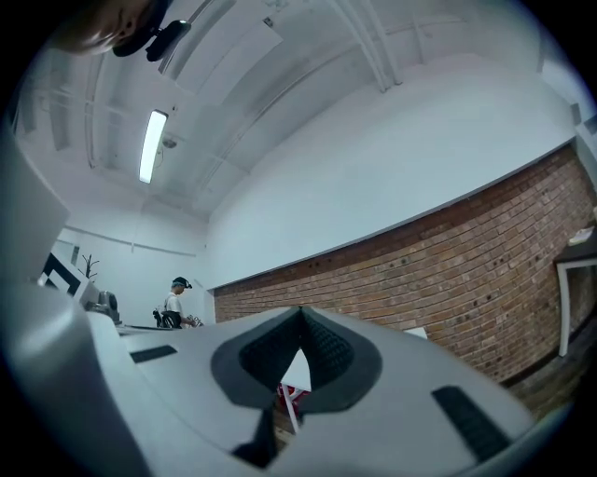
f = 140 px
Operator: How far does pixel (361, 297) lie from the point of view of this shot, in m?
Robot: Its depth is about 0.941 m.
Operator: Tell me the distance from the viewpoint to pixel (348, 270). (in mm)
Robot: Roughly 1048 mm from the viewpoint.
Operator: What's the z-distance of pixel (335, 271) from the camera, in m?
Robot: Roughly 1.114 m from the viewpoint.
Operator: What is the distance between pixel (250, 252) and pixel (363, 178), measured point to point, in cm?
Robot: About 142.4 cm, straight-line.
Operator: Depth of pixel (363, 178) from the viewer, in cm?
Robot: Close to 97.8 cm.
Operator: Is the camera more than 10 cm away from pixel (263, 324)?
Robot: No
